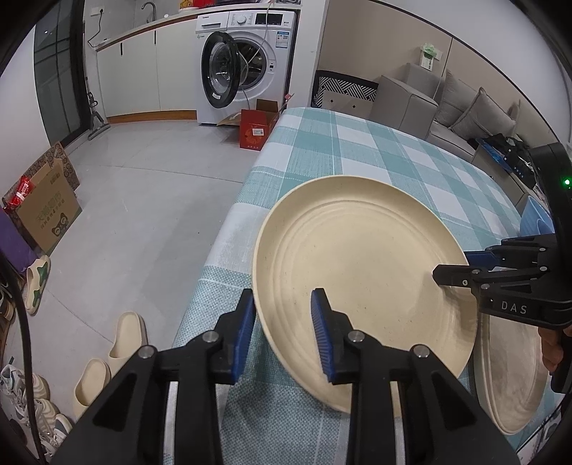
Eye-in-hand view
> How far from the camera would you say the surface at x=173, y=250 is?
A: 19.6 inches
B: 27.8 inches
B
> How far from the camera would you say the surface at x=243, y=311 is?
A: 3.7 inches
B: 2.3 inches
A
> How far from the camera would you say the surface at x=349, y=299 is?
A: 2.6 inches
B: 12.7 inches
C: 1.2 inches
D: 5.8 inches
D
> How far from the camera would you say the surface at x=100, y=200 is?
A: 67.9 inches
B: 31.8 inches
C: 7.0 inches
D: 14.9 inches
B
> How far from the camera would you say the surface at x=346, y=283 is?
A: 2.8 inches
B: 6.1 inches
B
